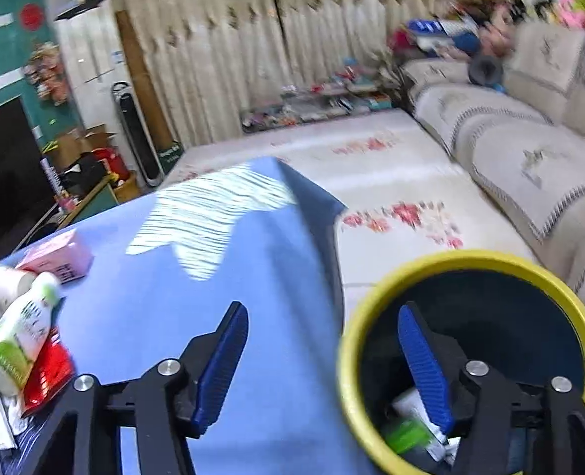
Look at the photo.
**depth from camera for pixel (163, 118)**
Close to 249.9 centimetres.

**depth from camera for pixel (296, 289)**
Close to 23.6 centimetres.

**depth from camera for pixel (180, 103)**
Close to 247.7 centimetres.

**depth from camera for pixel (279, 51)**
Close to 230.5 centimetres.

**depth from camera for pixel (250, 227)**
Close to 29.4 centimetres.

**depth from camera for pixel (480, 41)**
Close to 142.9 centimetres.

